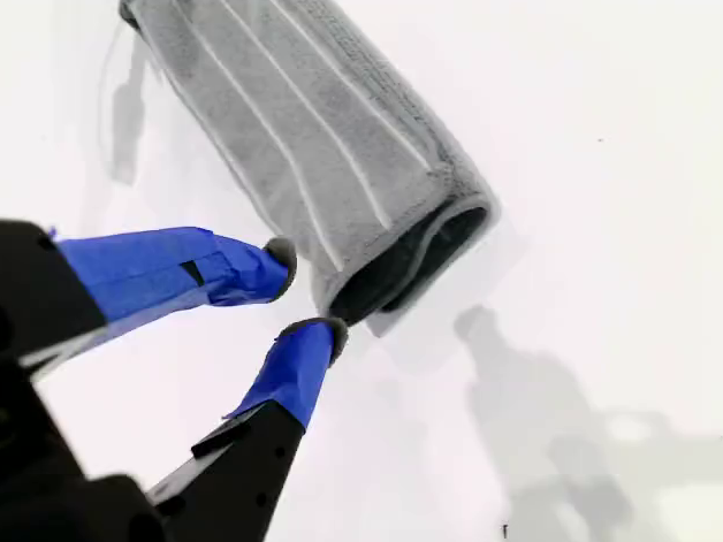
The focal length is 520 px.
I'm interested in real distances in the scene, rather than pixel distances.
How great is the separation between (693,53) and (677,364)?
0.333ft

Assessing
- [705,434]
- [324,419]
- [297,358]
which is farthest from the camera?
[324,419]

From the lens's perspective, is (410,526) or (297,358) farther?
(410,526)

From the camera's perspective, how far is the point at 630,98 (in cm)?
17.9

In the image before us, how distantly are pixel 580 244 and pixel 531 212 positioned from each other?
0.074 ft

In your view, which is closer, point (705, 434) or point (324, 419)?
point (705, 434)

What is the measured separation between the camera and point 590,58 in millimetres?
186

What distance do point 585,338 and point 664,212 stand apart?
5.2cm

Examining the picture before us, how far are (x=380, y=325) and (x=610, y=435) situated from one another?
10.6 cm

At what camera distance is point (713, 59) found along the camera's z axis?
0.535 ft

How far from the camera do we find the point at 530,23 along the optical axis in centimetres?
19.8

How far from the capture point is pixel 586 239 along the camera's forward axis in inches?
7.53

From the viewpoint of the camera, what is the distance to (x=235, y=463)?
8.5 centimetres

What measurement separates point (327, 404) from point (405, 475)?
0.054 metres

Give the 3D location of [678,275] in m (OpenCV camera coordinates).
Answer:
(0.106, 0.002, 0.174)

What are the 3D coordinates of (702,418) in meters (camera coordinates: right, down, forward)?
(0.112, 0.048, 0.170)

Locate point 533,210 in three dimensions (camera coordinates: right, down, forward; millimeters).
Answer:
(67, -24, 203)

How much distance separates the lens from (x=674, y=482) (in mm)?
172

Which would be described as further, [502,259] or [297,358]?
[502,259]

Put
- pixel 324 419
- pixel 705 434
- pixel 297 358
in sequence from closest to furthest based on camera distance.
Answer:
1. pixel 297 358
2. pixel 705 434
3. pixel 324 419

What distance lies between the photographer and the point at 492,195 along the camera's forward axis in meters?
0.213

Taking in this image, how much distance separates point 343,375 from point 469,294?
79mm

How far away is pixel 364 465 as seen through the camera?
0.244 meters
